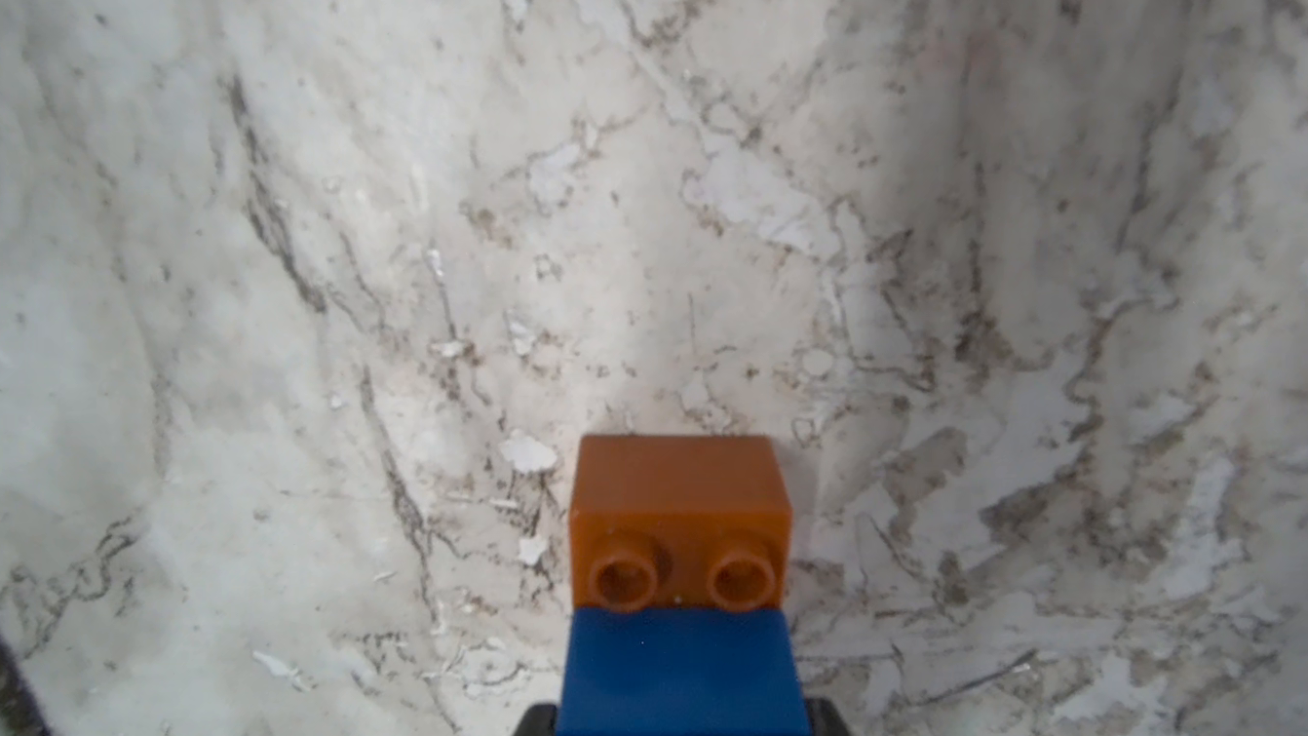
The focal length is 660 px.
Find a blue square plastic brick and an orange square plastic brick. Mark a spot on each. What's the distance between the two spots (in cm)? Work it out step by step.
Blue square plastic brick: at (680, 727), depth ≈ 7.8 cm
Orange square plastic brick: at (680, 520), depth ≈ 9.1 cm
Offset across the image ≈ 2.0 cm
Depth offset = 9.1 - 7.8 = 1.3 cm
Straight-line distance = √(offset across the image² + depth offset²) = √(2.0² + 1.3²) = 2.4 cm
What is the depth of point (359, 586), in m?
0.12
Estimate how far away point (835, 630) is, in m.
0.13
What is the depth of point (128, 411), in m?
0.10
